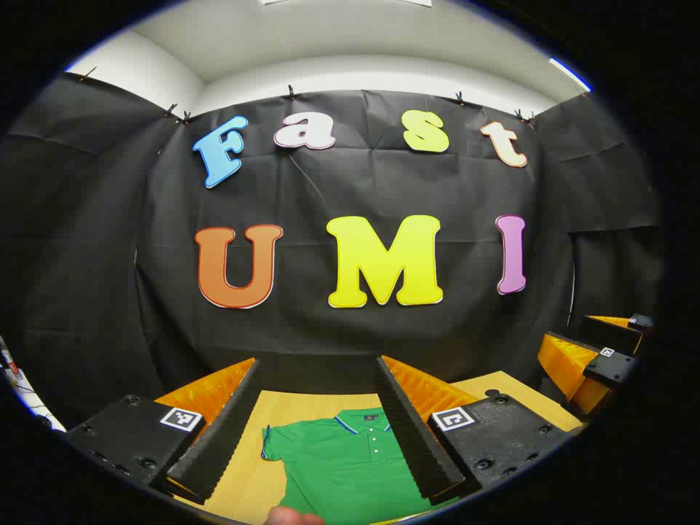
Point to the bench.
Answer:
(253, 481)

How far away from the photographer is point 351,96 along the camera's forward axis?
751 millimetres

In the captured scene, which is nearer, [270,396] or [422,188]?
[270,396]

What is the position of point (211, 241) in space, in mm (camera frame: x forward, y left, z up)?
(646, 440, 78)

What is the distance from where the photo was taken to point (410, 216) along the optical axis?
68.1cm

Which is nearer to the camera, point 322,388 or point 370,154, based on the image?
point 322,388

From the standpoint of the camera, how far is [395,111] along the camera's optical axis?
75.2 cm

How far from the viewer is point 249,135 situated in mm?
711

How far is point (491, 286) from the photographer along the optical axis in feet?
2.074

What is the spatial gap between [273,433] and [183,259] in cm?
65.9

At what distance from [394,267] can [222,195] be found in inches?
24.43

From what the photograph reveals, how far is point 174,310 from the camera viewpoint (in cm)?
59.6

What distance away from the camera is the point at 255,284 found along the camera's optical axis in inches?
25.27

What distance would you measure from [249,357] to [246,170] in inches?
27.77

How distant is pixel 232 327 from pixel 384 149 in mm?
842

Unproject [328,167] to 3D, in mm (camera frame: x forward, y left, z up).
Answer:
(698, 63, 351)

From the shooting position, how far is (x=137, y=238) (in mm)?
584
